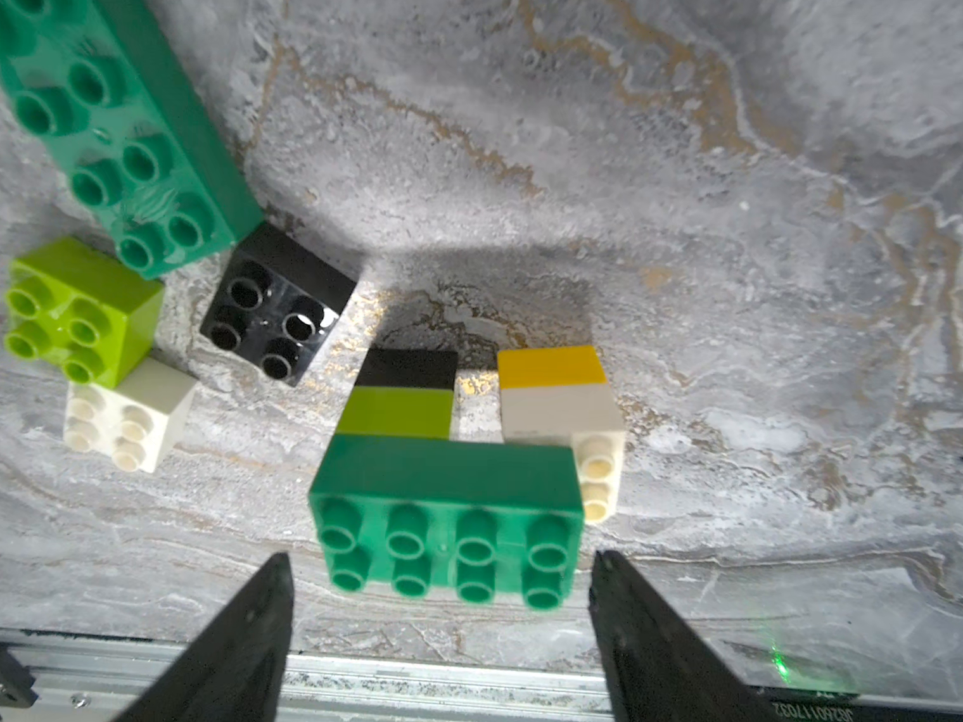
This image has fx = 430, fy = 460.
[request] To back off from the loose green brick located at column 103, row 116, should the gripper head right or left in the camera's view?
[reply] right
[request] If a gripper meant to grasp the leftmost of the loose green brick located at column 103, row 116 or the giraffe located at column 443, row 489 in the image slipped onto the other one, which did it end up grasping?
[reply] the giraffe
